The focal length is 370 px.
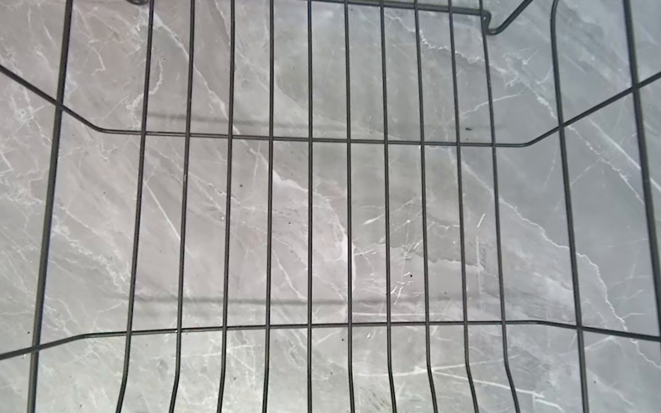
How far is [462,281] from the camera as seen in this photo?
0.885ft

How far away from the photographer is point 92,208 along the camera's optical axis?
0.858 ft

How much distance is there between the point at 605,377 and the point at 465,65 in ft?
0.819

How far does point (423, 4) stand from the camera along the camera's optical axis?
298 mm

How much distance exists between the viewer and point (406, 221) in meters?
0.274

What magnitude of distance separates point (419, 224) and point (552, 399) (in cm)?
15.6

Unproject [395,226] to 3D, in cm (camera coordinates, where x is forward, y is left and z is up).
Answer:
(27.2, -4.8, -1.4)

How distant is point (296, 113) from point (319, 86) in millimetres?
27

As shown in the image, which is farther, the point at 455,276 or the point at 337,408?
the point at 455,276

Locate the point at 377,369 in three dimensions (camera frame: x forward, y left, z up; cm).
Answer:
(25.5, -3.3, -10.6)

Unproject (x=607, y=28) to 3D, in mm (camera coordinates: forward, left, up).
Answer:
(318, -242, 145)

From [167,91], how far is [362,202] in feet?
0.518

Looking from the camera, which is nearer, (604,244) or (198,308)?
(198,308)

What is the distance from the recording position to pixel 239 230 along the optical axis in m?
0.264

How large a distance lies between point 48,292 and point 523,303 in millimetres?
328

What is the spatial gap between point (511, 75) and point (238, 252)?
0.822 feet

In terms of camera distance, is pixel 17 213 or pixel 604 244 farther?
pixel 604 244

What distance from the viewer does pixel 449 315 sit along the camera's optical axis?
0.870ft

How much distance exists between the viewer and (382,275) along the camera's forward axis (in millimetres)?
266

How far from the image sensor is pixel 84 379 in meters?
0.244

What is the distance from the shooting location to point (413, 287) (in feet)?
0.874
